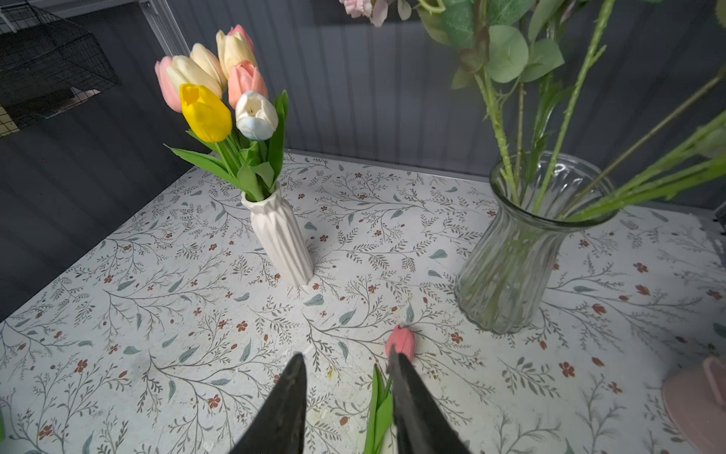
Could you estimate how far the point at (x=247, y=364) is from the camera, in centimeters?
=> Approx. 36.9 cm
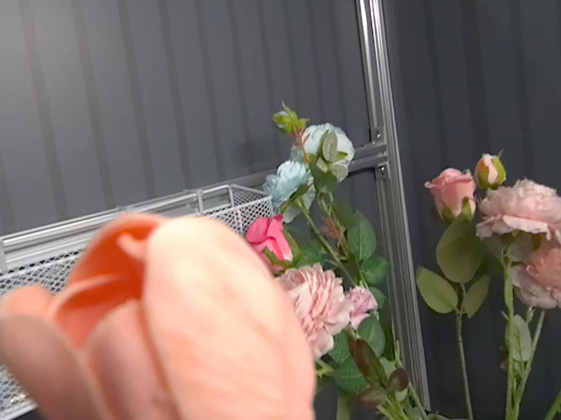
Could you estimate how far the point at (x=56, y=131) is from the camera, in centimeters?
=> Approx. 46.6 cm
